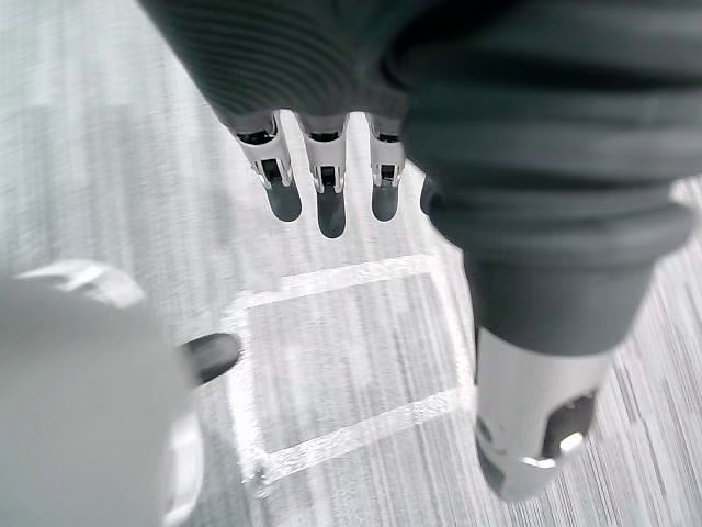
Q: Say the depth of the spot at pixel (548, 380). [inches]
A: 2.5
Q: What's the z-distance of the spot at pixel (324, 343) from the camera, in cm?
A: 57.1
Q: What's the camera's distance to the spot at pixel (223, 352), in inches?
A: 19.9
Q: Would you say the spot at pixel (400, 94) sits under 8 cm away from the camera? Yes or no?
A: Yes
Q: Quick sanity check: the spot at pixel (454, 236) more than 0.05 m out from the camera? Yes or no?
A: Yes
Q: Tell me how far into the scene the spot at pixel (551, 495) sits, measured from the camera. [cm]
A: 67.1
